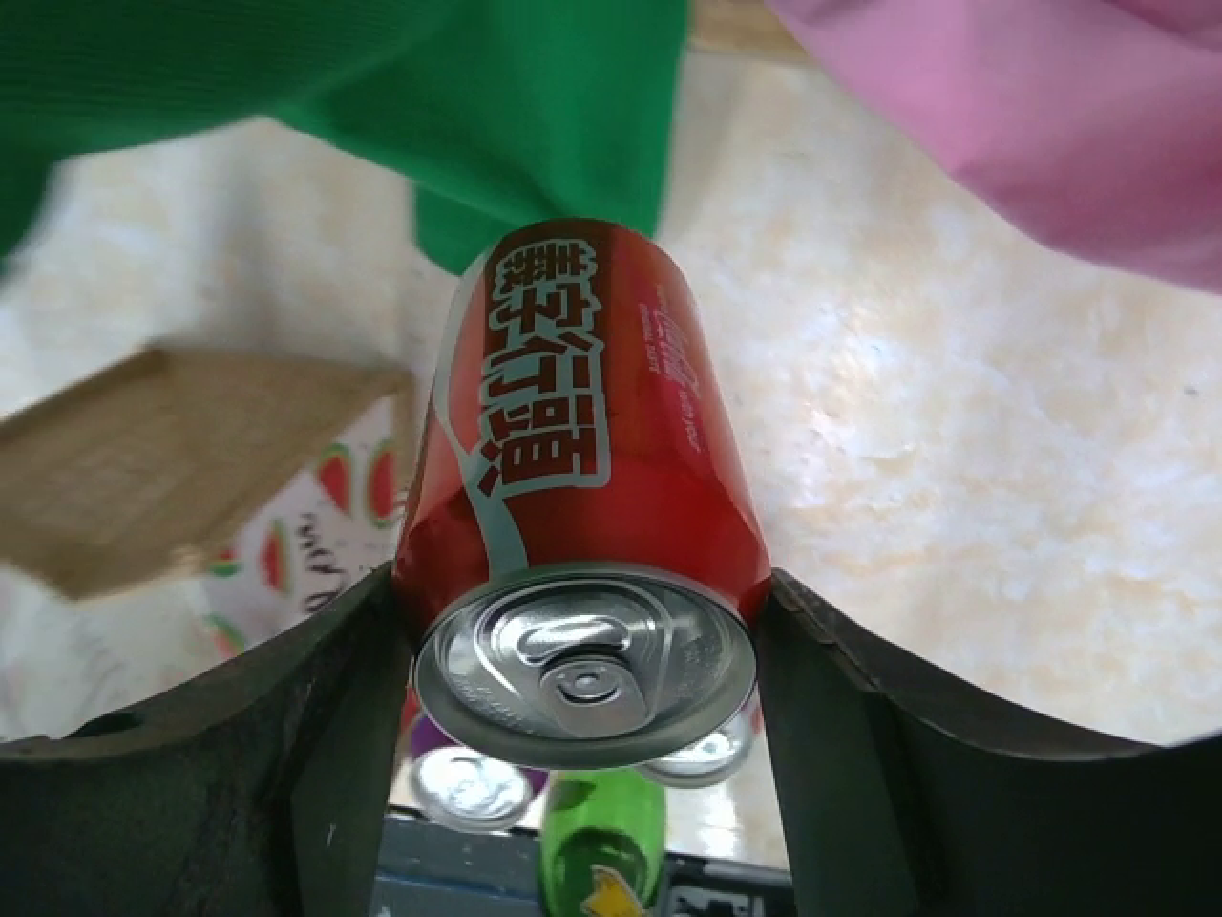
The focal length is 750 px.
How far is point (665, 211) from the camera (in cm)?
31.7
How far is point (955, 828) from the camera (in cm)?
6.2
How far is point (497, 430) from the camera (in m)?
0.118
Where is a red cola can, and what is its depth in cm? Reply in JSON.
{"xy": [583, 558], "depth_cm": 10.3}
